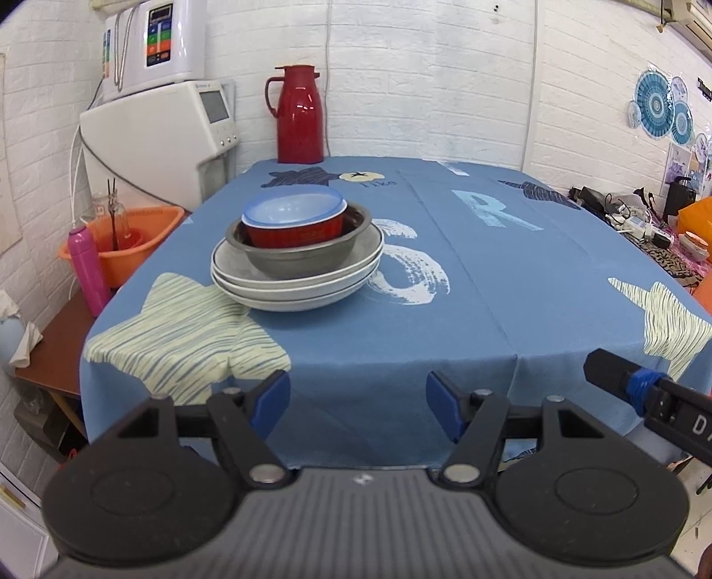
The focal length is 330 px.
Out of the surface at (174, 93) and the blue tablecloth at pixel (511, 311), the one further from the camera is the surface at (174, 93).
Out of the surface at (161, 239) and the surface at (555, 445), the one further from the camera is the surface at (161, 239).
Out of the surface at (279, 145) and the surface at (200, 341), the one further from the camera is the surface at (279, 145).
Out of the surface at (107, 348) and the surface at (552, 138), the one further from the camera is the surface at (552, 138).
The 3D distance between the surface at (279, 145) and the blue tablecloth at pixel (511, 311) comes to 809 millimetres.
